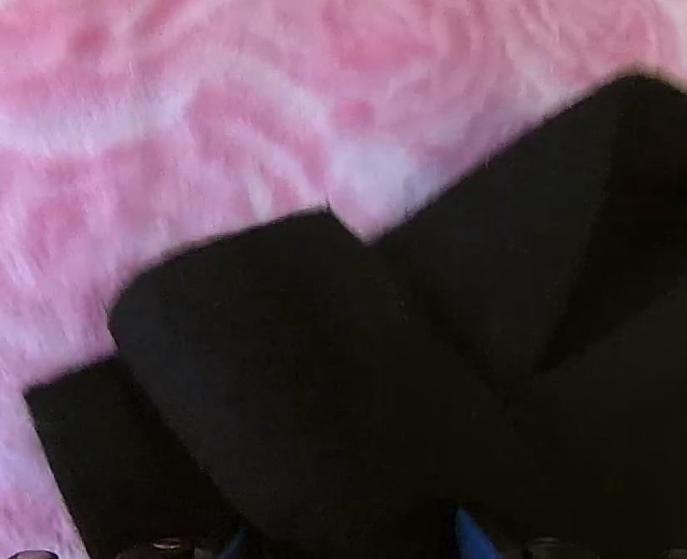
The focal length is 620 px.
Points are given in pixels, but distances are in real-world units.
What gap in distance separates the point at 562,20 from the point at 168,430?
9.25 inches

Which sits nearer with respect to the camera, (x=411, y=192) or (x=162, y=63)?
(x=162, y=63)

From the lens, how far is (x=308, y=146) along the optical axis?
0.195m

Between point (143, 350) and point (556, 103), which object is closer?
point (143, 350)

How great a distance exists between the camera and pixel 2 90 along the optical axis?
0.159 m

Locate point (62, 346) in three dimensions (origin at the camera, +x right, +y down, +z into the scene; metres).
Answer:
(-0.077, 0.016, 0.157)

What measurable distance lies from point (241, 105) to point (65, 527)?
0.441ft

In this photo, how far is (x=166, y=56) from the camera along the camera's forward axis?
18.0 cm

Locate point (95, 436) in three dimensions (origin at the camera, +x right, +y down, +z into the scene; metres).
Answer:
(-0.066, 0.039, 0.150)

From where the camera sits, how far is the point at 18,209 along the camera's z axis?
0.158m

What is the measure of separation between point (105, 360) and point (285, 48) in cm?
11.4

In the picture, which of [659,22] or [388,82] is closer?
[388,82]

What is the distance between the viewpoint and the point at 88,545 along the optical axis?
0.459ft

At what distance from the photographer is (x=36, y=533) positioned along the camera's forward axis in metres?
0.145

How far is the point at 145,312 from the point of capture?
15.2 centimetres

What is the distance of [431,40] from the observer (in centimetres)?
22.0

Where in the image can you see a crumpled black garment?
(456, 352)

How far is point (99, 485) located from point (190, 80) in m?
0.121
